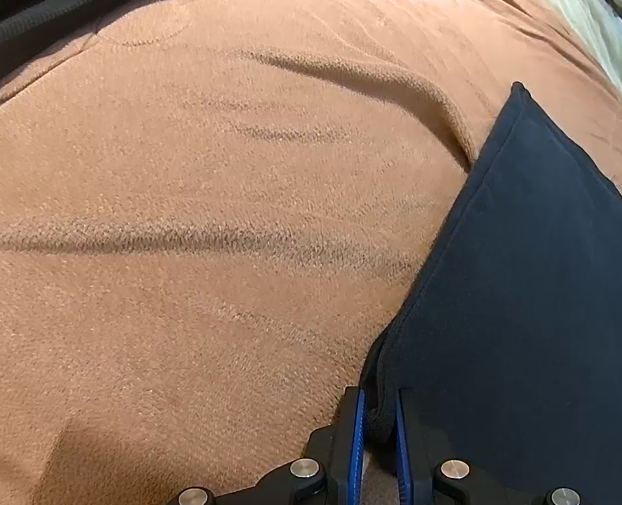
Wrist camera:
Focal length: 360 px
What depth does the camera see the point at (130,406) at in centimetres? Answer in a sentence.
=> The distance between the lens and the point at (130,406) is 8.7 centimetres.
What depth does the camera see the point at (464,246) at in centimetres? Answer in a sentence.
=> The distance between the lens and the point at (464,246) is 15.6 centimetres.
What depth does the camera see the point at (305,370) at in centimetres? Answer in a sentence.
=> The distance between the lens and the point at (305,370) is 10.8 centimetres.
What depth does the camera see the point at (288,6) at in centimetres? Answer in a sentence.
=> The distance between the lens and the point at (288,6) is 20.2 centimetres.
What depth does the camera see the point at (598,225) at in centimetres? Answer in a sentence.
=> The distance between the lens and the point at (598,225) is 22.6 centimetres.
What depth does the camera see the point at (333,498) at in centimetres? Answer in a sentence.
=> The distance between the lens and the point at (333,498) is 6.5 centimetres.
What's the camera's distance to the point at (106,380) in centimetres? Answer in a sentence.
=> The point at (106,380) lies at roughly 8.7 centimetres from the camera.
